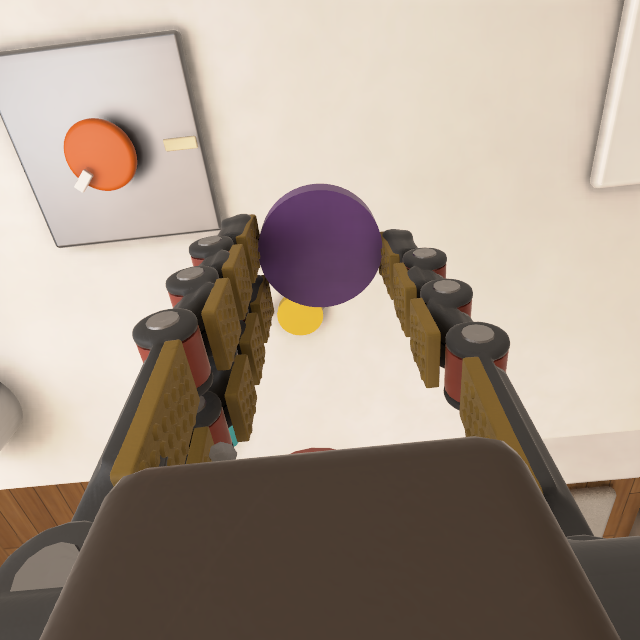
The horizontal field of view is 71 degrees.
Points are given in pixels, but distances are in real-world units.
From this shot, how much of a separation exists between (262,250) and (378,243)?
4.5 cm

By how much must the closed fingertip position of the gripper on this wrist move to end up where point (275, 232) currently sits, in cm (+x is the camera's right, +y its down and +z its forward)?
(-1.8, -1.8, 0.2)

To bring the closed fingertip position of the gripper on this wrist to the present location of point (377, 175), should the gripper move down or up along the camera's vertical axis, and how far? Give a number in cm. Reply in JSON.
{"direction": "up", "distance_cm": 11.7}

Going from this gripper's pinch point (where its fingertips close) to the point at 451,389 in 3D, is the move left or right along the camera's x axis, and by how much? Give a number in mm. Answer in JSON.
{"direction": "right", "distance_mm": 32}

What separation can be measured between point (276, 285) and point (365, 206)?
46mm

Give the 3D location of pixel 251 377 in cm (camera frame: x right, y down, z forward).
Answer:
(-2.2, 1.8, 14.1)

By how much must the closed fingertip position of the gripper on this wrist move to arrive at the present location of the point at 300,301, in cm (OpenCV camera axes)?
(-0.9, 0.7, 1.7)

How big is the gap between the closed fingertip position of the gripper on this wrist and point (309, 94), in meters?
0.270

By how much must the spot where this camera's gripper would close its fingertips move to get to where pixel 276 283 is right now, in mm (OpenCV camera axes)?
(-19, 0, 12)

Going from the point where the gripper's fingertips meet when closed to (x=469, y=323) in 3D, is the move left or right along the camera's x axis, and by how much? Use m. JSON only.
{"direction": "right", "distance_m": 0.037}

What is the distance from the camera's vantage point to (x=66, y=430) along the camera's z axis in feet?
1.825

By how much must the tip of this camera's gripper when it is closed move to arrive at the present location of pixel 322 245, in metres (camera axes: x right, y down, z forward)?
(0.000, -0.014, 0.005)

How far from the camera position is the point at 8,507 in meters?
1.910

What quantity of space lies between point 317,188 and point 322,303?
0.046 metres

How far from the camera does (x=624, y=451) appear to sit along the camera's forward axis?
4.118 ft

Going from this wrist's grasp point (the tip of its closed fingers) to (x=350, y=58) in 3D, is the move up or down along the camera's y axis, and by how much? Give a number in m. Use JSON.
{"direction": "up", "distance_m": 0.196}

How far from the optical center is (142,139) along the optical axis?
14.91 inches

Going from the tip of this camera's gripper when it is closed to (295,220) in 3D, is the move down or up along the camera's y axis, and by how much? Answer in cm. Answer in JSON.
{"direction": "up", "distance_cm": 2.2}

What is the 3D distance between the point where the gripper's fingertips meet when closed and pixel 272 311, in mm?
33

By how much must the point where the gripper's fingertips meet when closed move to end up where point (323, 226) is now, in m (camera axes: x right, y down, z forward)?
(0.000, -0.020, 0.001)
